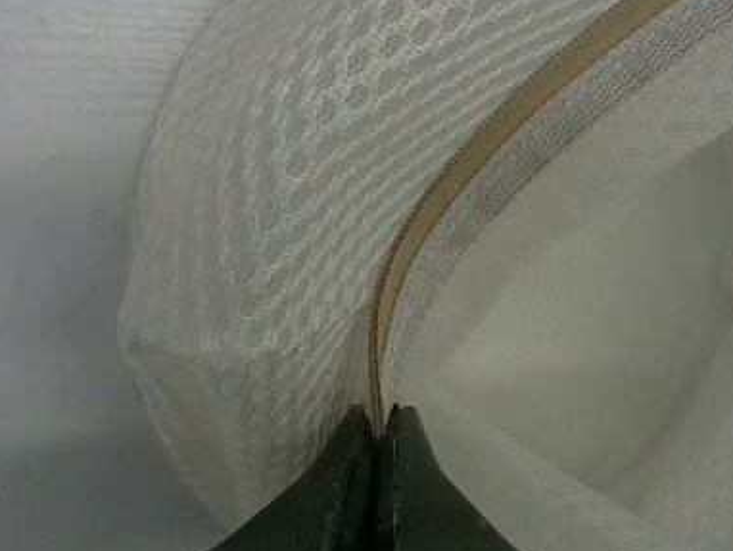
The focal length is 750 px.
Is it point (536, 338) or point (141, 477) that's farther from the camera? point (536, 338)
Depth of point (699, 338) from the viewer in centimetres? 19.7
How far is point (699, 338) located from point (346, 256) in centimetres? 12.0
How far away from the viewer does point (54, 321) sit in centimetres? 14.8
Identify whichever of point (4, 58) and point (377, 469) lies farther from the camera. point (4, 58)
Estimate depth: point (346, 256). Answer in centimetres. 12.6
